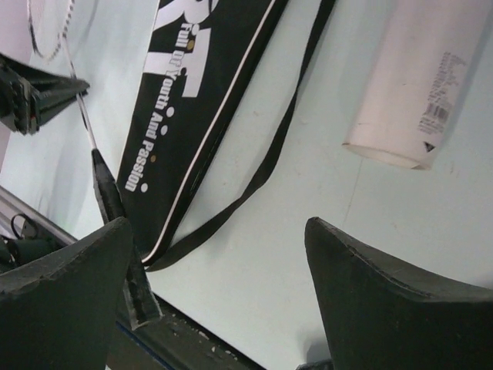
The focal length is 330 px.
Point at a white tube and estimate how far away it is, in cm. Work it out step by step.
Position in the image: (434, 28)
Opposite edges: (376, 59), (459, 90)
Size in pixels = √((459 − 376)² + (90 − 59)²) = 89 px
Physical size ≈ 6.0 cm
Distance = focal length × physical size / size in pixels = 330 × 6.0 / 89 = 22.2 cm
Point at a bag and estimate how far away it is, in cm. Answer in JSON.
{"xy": [212, 34], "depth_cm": 39.0}
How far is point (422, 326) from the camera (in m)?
0.063
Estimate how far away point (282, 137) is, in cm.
33.8
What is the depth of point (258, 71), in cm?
36.2
